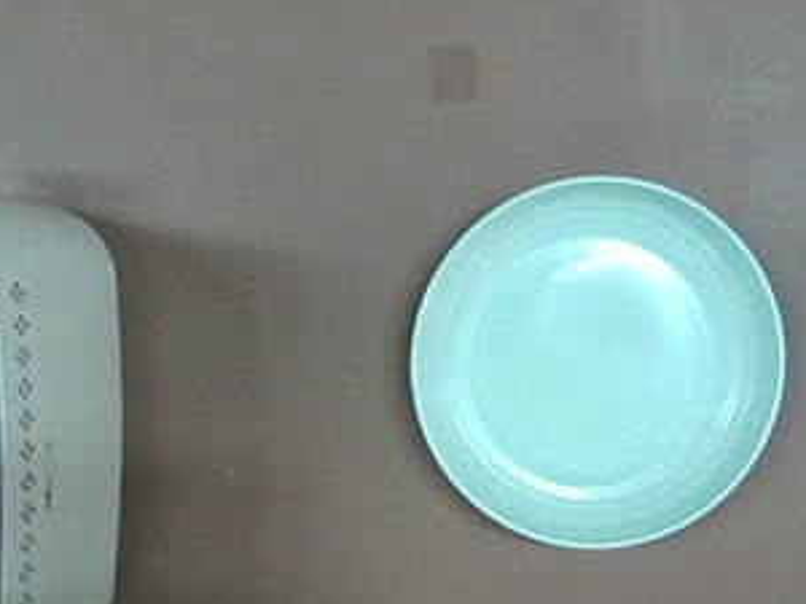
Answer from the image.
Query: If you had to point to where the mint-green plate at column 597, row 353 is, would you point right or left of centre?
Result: Right.
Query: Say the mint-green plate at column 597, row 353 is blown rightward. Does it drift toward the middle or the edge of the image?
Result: The edge.
